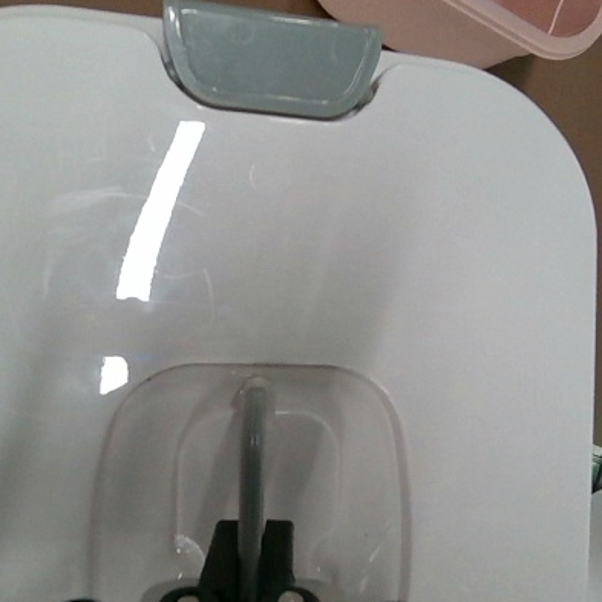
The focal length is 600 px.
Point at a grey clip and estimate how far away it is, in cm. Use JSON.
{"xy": [235, 57], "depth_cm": 16.0}
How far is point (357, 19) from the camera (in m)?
0.524
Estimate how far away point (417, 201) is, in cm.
18.3
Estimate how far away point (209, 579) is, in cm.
12.8
